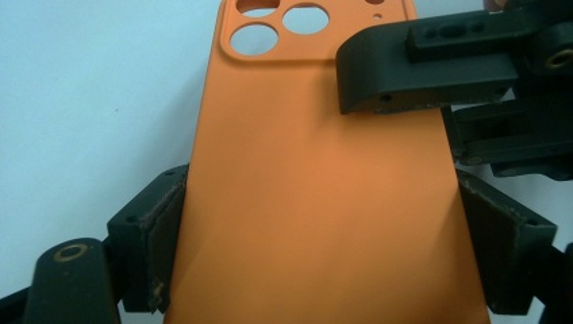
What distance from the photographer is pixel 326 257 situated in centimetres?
7.5

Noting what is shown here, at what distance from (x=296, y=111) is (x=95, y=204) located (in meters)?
0.117

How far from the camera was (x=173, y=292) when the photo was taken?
0.074 m

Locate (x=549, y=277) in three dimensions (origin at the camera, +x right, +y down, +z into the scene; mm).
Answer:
(57, 25, 63)

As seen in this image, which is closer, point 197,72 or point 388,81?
point 388,81

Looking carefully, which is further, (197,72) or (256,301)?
(197,72)

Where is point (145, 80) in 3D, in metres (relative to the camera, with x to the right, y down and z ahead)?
(-0.083, -0.048, 0.171)

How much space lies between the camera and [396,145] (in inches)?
3.28

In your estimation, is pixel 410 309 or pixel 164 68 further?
pixel 164 68

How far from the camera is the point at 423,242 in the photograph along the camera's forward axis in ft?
0.246

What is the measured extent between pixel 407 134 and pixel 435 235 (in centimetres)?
2.9

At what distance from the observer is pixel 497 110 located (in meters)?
0.088

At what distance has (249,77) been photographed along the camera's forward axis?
0.309 feet

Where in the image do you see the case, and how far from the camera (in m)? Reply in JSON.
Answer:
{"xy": [318, 188], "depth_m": 0.081}

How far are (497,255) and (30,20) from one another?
25.9 cm

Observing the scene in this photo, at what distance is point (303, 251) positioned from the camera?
2.97 inches

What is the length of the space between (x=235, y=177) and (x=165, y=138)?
0.306 ft

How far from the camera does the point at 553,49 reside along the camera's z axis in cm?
6.3
